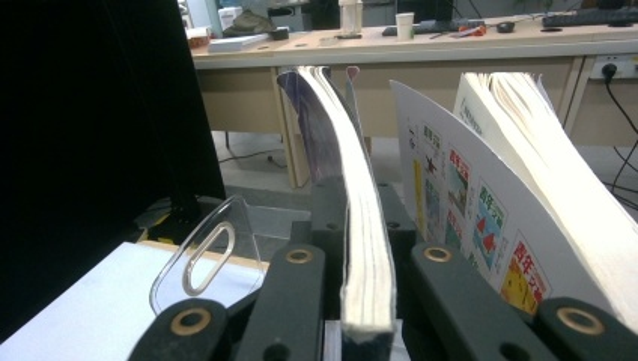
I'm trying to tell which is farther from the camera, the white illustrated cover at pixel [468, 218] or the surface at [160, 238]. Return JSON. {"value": "surface at [160, 238]"}
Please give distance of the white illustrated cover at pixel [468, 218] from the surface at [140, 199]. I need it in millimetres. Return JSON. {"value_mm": 1684}
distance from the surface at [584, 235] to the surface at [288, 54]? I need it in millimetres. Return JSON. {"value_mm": 1500}
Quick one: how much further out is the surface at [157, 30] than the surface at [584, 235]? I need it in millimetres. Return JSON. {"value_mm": 1101}
